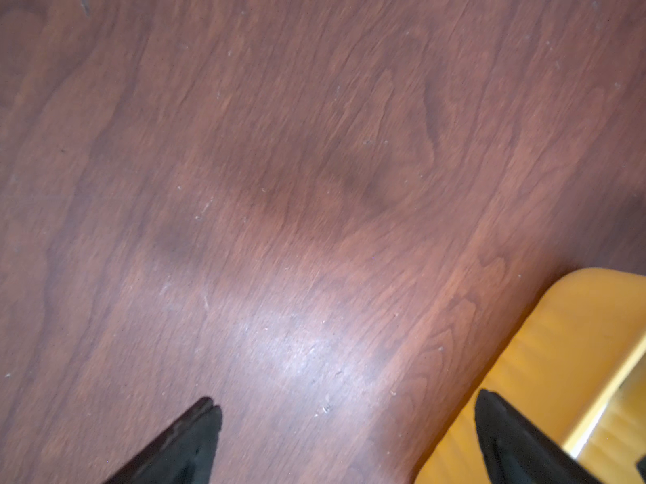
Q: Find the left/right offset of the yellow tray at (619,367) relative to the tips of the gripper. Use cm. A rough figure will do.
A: Right 13 cm
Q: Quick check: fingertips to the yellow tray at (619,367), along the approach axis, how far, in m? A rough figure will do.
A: 0.03 m
